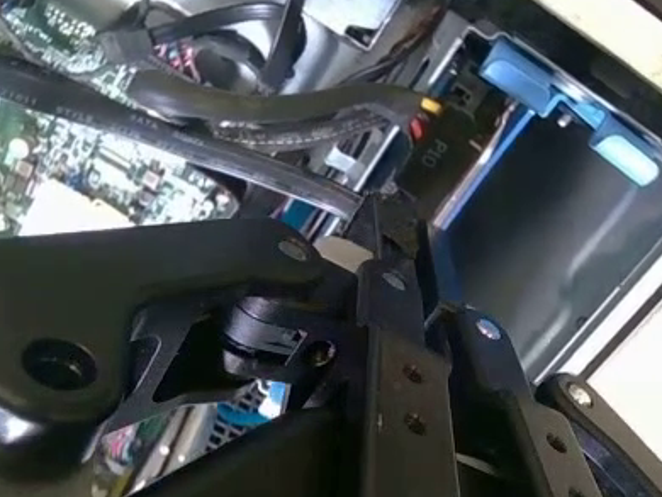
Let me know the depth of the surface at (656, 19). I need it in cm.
Estimated at 13.1 cm.
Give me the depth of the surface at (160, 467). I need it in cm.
It's about 28.7 cm away.
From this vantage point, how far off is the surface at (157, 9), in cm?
29.2 cm.
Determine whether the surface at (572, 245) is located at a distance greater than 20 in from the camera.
Nope
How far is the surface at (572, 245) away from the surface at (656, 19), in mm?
It comes to 87 mm.
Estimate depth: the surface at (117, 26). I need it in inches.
It's roughly 10.9 in from the lens.
